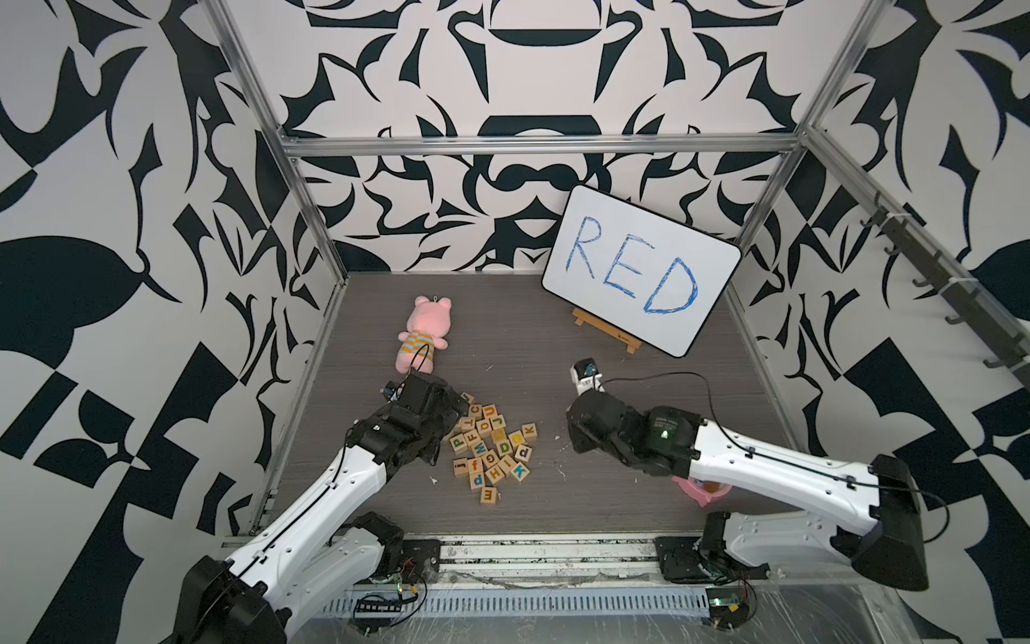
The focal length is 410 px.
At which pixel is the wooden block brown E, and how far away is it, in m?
(488, 495), 0.809 m
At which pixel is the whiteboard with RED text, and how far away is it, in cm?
(657, 279), 95.1 cm
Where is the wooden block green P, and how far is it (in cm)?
(458, 443), 87.4 cm
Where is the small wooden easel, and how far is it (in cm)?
(633, 343), 101.9 cm
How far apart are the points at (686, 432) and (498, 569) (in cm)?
47.0
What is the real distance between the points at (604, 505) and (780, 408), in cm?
53.6
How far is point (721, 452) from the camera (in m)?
0.487
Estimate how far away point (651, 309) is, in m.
0.987
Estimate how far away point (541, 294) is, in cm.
112.5
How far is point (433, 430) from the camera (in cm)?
68.2
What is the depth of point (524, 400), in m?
0.974
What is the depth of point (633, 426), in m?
0.560
